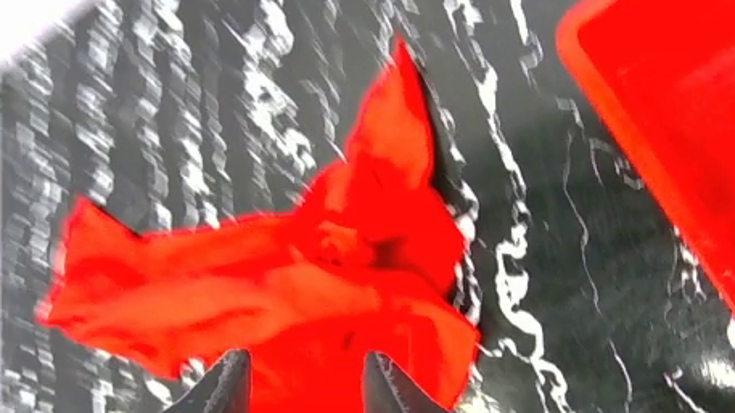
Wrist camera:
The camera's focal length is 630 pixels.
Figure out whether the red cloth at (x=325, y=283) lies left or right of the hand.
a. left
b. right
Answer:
b. right
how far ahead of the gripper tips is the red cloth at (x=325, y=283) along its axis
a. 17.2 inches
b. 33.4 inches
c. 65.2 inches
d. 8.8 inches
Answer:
d. 8.8 inches
